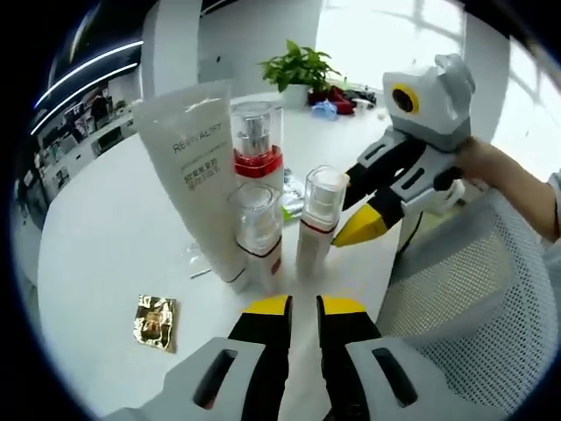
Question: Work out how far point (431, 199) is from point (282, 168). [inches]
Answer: 4.9 inches

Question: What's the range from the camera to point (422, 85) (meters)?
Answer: 0.084 meters

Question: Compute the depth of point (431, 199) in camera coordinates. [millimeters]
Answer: 121 millimeters

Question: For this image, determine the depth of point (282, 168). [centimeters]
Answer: 14.8 centimeters

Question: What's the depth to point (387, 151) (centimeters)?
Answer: 15.8 centimeters

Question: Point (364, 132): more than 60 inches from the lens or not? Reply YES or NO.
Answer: NO

